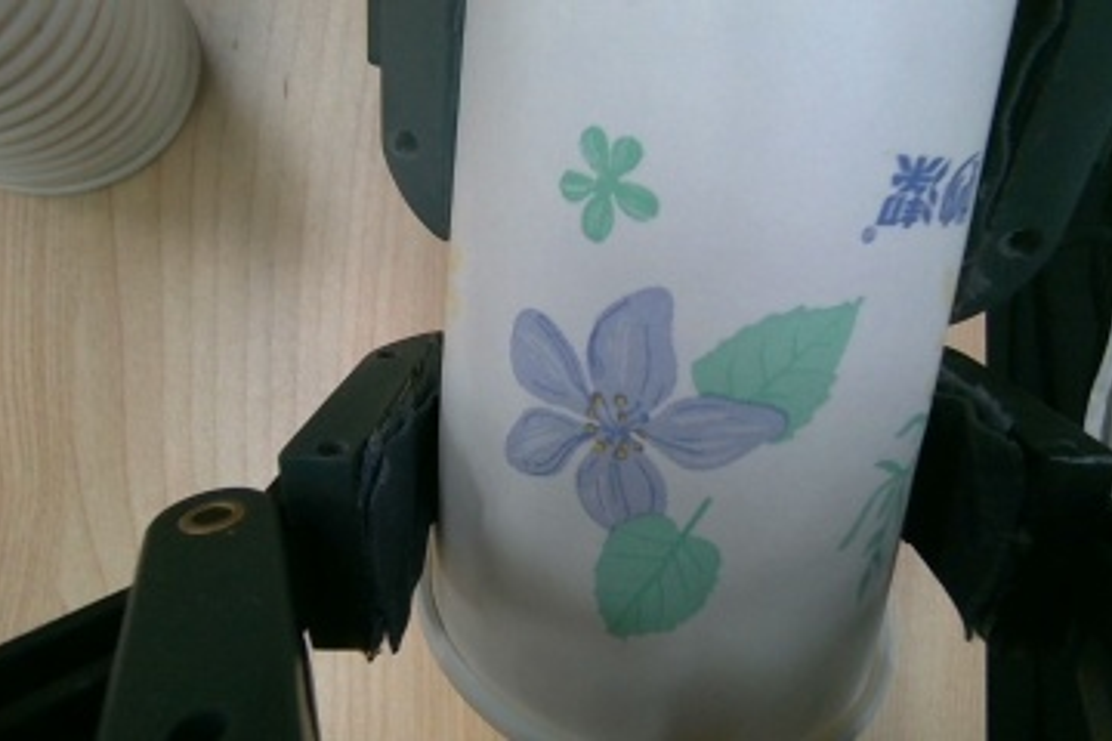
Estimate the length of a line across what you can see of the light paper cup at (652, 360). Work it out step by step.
Real size ≈ 5.2 cm
Edge pixels: (450, 345), (930, 382)
Apparent size = sqrt((930 - 450)^2 + (382 - 345)^2) = 481 px
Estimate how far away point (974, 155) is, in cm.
6.3
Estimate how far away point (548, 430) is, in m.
0.068
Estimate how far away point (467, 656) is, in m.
0.084
